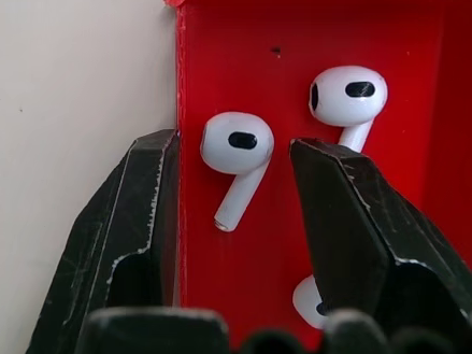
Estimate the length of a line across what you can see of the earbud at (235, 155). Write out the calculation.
Real span ≈ 3.1 cm
Opposite edges: (223, 231), (242, 113)
Span in the image = √((242 − 223)² + (231 − 113)²) = 120 px
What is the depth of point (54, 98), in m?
0.10
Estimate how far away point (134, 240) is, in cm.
6.2
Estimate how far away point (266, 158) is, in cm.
10.3
